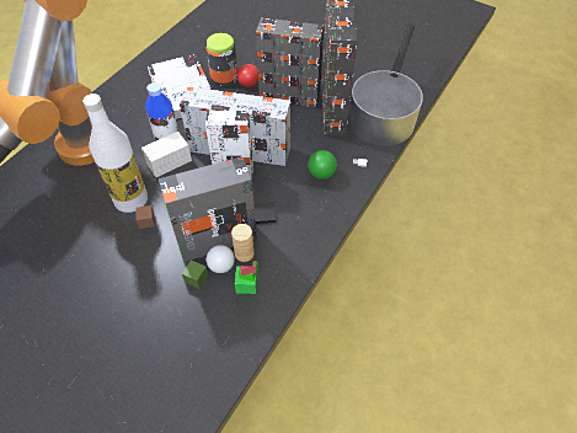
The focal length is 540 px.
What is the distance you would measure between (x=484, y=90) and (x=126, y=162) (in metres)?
2.01

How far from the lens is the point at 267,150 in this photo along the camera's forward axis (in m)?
1.24

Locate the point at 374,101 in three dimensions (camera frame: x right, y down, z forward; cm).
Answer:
(22.6, -30.3, 139.1)

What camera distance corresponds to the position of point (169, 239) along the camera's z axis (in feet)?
3.79

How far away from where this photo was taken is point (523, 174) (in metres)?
2.25

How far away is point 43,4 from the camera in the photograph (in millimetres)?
975

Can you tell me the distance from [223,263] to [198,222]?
101 millimetres

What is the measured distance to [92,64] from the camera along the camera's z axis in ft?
8.69

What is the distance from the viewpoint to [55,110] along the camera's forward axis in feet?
3.48

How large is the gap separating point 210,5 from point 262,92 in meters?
0.46

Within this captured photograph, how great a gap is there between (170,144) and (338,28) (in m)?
0.46

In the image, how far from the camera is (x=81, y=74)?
260.8 centimetres

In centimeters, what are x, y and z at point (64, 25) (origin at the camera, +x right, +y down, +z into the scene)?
(-43.7, -37.4, 104.0)

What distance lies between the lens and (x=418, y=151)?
7.629 ft

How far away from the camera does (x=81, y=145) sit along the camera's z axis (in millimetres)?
1251

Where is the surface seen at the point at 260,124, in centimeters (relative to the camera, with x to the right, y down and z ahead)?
(-6.2, -20.2, 117.1)
